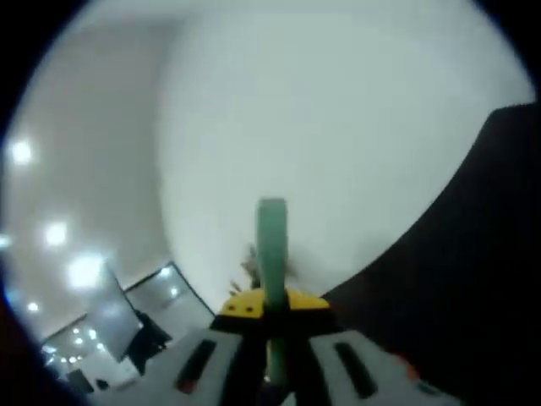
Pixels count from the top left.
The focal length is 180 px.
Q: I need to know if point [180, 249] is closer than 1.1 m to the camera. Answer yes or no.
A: no
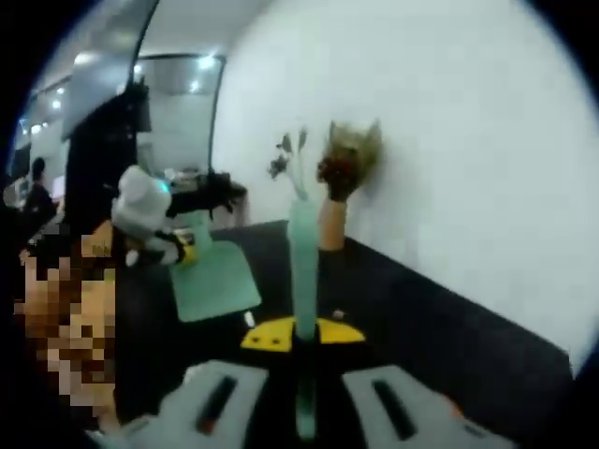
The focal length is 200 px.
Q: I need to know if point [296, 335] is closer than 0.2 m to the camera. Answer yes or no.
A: yes
